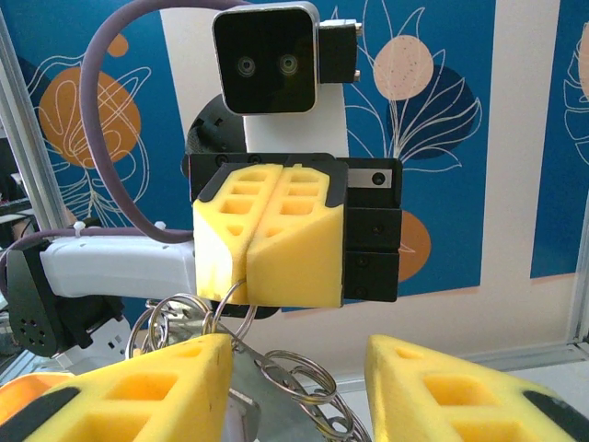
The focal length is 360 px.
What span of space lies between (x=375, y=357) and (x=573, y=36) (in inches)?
30.49

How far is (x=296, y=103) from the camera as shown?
0.538 ft

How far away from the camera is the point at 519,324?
78.4 centimetres

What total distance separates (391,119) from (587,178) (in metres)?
0.408

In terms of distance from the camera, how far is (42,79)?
57.6 centimetres

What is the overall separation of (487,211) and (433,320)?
253 millimetres

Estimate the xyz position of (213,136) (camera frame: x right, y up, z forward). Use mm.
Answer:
(-53, 56, 241)

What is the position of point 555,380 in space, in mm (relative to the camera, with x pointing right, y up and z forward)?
(479, -291, 654)

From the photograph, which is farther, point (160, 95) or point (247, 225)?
point (160, 95)

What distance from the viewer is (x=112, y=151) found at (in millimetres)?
618

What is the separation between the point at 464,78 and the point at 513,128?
5.23 inches

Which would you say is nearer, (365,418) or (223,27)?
(223,27)

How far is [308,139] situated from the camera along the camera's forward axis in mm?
176

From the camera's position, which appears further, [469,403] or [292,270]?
[292,270]

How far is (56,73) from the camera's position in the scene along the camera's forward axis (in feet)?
1.884

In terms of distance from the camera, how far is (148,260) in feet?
0.993

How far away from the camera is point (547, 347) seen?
2.551 feet
